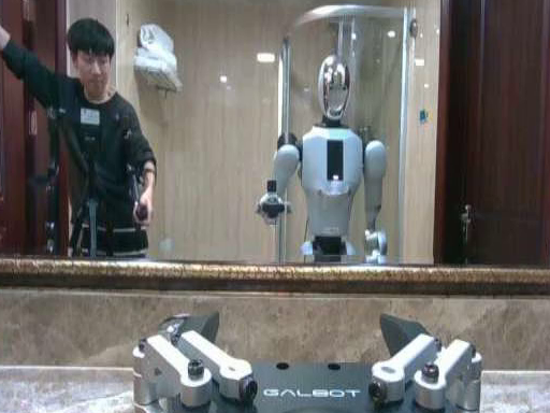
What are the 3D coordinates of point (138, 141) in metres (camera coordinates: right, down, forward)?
(-0.625, -0.225, 1.627)

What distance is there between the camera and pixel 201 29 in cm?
306.2

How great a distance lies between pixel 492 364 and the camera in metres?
0.765

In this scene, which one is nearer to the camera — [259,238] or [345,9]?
[345,9]

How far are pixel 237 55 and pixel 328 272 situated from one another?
8.513ft

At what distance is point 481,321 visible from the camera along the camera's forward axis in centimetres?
76.8

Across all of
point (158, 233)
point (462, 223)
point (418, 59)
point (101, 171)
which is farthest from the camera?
point (158, 233)

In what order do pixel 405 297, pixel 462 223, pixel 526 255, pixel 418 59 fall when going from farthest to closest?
pixel 418 59
pixel 462 223
pixel 526 255
pixel 405 297

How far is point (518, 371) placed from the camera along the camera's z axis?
0.769 m

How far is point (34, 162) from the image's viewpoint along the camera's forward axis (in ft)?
6.681

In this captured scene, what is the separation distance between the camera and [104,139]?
61.60 inches

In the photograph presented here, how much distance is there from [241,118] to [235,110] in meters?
0.074

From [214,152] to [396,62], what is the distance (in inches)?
60.61

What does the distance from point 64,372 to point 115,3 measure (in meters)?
1.940

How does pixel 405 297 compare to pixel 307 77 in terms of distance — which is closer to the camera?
pixel 405 297

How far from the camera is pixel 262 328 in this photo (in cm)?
76.4

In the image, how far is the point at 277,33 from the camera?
3.072 meters

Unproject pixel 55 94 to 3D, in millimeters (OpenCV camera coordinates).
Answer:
(-983, -378, 1595)

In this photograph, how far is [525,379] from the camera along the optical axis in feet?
2.430

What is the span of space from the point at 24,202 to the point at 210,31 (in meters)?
1.771

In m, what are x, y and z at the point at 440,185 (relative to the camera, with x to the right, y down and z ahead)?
(0.924, -0.088, 1.920)

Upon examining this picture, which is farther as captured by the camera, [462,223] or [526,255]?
[462,223]

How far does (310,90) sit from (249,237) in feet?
3.569
